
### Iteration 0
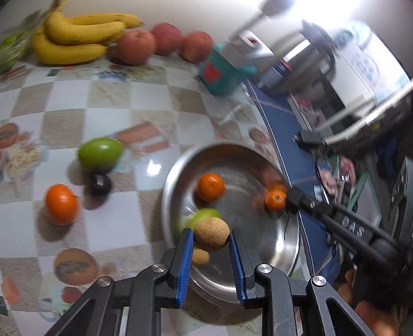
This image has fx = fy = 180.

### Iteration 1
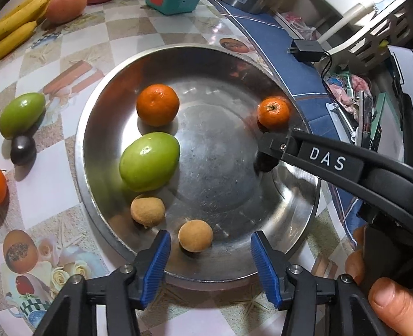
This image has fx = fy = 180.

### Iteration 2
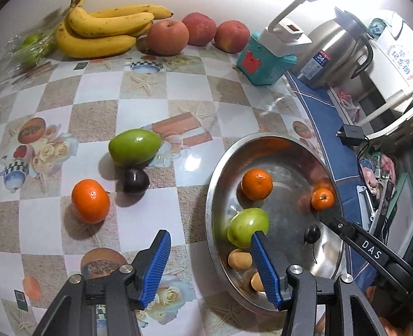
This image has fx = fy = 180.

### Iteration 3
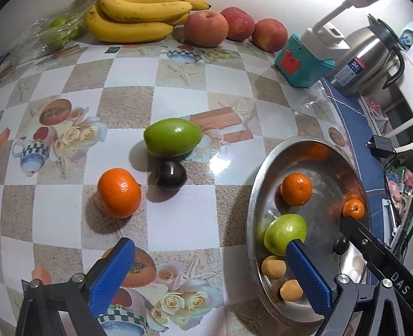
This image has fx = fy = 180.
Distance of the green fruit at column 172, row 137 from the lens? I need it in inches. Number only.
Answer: 6.0
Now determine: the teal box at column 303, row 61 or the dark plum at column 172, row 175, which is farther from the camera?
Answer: teal box
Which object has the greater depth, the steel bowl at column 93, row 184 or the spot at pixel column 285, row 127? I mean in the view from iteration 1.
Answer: spot at pixel column 285, row 127
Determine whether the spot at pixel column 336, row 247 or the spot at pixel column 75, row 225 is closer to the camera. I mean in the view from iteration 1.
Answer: spot at pixel column 75, row 225
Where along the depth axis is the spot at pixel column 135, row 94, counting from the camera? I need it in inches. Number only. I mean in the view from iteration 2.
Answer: 8.7
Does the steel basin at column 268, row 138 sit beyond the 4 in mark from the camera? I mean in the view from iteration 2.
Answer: yes
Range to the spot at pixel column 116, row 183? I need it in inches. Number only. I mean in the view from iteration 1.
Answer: 5.1
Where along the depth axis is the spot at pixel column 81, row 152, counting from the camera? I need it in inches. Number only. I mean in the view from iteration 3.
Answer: 6.2
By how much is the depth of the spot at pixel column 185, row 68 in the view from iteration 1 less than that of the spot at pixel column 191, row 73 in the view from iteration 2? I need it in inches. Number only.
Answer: 3.7
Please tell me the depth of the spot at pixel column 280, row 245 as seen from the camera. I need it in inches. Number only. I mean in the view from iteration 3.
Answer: 5.7
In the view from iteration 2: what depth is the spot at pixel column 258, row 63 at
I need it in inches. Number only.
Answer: 10.9
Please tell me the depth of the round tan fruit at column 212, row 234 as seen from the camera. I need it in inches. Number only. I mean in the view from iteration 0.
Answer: 4.5
